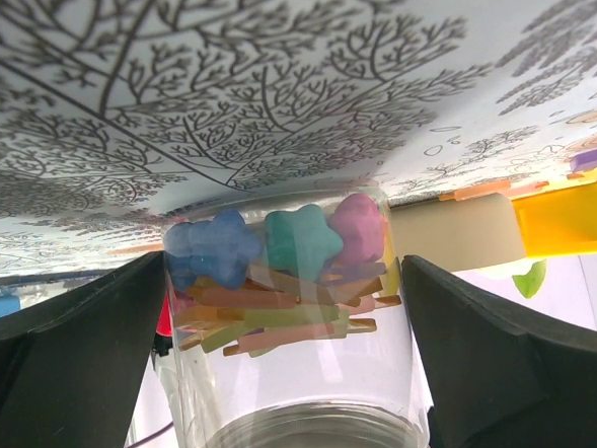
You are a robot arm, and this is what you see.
How much left-right adjustment before the fingers are lined up with the yellow bin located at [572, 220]? Give it in m. Round it.
Answer: right: 0.27 metres
Ignoring left-right and up-down, how far ahead of the fingers along the tool axis is the yellow bin? Give it in m. Round it.
Answer: roughly 0.15 metres
